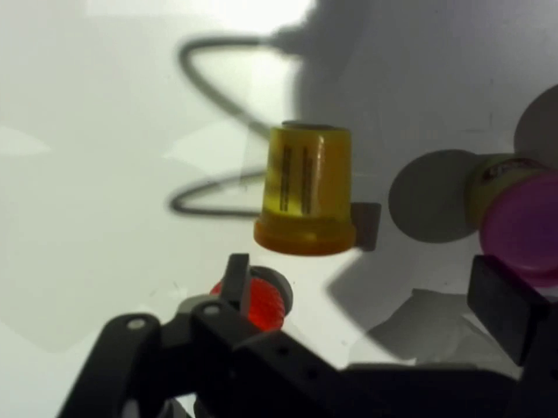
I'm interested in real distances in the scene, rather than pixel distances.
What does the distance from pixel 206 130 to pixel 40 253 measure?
0.139 meters

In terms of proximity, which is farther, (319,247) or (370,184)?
(370,184)

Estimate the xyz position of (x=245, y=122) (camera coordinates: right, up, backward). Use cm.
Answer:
(-1.7, 4.5, -21.9)

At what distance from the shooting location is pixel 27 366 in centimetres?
31.1

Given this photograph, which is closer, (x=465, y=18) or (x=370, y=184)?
(x=465, y=18)

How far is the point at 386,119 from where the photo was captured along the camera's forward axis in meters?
0.210

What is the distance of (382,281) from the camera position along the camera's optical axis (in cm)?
24.6

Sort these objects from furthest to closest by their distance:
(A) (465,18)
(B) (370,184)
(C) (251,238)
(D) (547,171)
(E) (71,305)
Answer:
(E) (71,305), (C) (251,238), (B) (370,184), (A) (465,18), (D) (547,171)

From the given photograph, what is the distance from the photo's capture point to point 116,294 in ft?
0.895

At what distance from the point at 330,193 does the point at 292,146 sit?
0.027m

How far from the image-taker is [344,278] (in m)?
0.248

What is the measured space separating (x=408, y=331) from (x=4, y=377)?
0.967 ft

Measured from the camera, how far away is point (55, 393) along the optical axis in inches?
12.55

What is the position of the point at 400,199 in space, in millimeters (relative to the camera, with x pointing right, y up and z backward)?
(64, 5, -225)

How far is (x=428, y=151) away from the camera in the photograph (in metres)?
0.214

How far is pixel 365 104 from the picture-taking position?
20.9 centimetres

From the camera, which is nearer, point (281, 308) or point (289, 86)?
point (289, 86)

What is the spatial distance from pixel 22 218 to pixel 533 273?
0.901 ft

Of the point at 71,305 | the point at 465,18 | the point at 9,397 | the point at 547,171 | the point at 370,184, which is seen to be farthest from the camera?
the point at 9,397

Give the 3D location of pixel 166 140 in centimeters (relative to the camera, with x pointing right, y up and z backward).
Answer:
(-6.0, 3.7, -22.8)

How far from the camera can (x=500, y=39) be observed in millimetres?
190

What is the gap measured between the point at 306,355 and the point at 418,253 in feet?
0.533

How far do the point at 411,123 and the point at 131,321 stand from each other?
0.161 meters
